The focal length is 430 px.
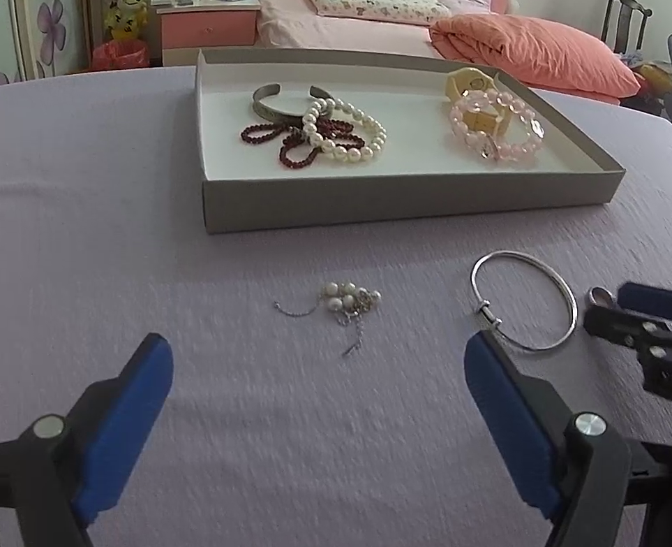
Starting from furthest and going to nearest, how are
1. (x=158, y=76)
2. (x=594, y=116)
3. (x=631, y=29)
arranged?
(x=631, y=29) → (x=594, y=116) → (x=158, y=76)

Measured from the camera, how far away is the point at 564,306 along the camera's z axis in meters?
0.227

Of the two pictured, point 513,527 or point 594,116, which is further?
point 594,116

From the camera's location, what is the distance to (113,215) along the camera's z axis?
8.72 inches

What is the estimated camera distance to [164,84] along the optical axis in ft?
1.130

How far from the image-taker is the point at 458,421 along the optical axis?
171mm

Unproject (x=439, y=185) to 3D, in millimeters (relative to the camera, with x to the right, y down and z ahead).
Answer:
(60, -50, 239)

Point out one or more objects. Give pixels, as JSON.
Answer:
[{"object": "chain", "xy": [347, 301]}]

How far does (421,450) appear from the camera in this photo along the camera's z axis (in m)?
0.161

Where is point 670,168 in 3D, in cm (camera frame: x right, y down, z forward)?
(44.1, -12.3, 42.3)

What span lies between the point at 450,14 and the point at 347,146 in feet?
6.196

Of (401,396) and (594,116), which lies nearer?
(401,396)

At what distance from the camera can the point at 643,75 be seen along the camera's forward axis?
1.816 meters

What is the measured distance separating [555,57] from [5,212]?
1481 millimetres

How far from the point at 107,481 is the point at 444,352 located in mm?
159

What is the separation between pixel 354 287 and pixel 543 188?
6.41 inches

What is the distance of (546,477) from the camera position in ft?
0.223

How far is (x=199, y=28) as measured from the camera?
160.6 cm
